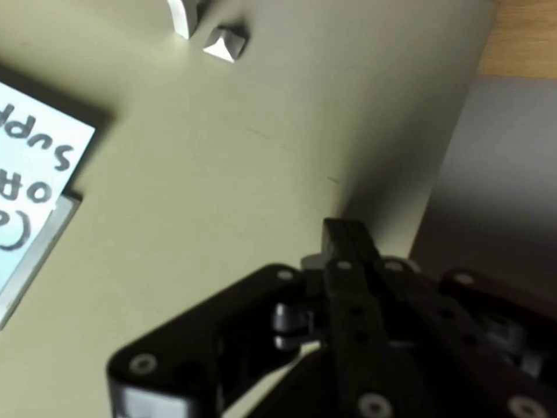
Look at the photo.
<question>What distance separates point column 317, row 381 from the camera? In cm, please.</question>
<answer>8.5 cm</answer>
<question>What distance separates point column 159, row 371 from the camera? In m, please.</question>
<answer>0.086 m</answer>
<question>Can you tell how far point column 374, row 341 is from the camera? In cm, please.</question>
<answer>9.1 cm</answer>
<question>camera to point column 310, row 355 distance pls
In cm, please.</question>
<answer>9.4 cm</answer>
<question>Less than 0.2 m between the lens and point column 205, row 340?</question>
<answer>Yes</answer>
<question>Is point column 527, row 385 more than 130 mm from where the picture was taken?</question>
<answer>No</answer>
